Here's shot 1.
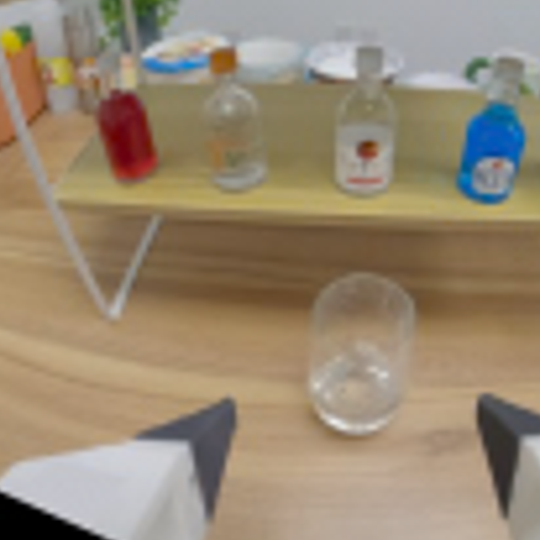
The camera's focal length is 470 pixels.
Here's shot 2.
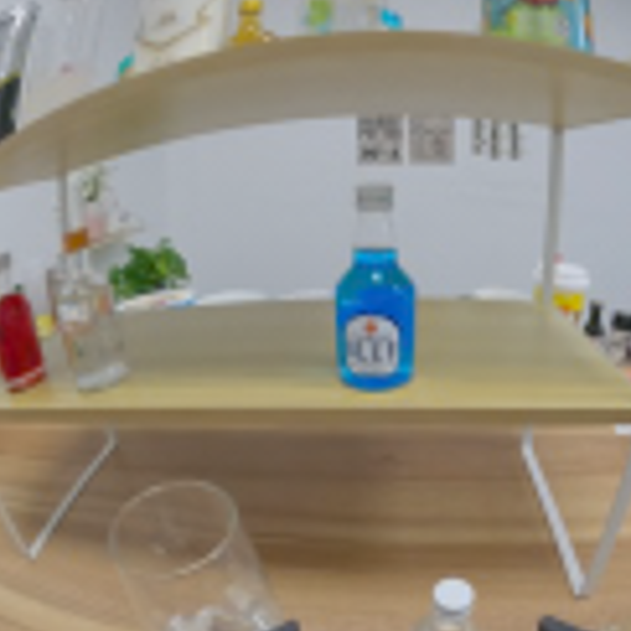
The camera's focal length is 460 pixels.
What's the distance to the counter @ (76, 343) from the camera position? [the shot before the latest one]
About 43cm.
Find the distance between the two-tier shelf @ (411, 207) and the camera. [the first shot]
About 29cm.
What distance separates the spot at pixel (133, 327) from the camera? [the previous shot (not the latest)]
About 44cm.
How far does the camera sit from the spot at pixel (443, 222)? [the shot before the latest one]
About 28cm.
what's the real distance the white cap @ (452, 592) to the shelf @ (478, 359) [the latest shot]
About 14cm.
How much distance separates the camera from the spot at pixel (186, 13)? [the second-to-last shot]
About 192cm.
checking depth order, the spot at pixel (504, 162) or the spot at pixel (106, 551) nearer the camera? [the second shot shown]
The spot at pixel (106, 551).
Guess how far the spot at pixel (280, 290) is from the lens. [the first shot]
About 46cm.
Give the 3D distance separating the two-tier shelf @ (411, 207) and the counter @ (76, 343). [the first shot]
About 35cm.
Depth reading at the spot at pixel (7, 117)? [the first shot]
About 69cm.
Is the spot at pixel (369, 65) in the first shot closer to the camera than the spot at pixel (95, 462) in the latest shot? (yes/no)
Yes.
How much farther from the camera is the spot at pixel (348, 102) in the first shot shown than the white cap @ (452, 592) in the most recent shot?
11cm.
